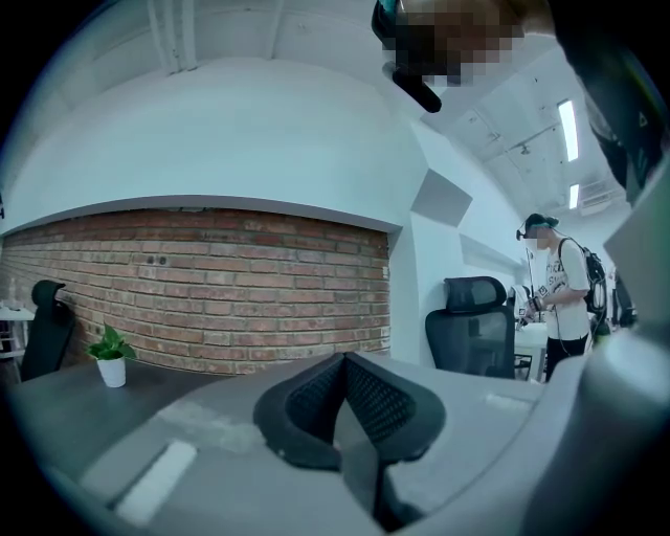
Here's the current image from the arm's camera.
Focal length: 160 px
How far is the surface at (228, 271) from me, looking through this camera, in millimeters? Around 535 millimeters.
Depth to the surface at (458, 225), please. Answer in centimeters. Around 78 centimeters.
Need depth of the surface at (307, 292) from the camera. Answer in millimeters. Around 634 millimeters.
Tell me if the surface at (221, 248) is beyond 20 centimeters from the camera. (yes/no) Yes.
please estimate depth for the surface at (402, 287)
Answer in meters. Around 0.70 meters.
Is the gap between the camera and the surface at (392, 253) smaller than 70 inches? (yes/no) Yes.
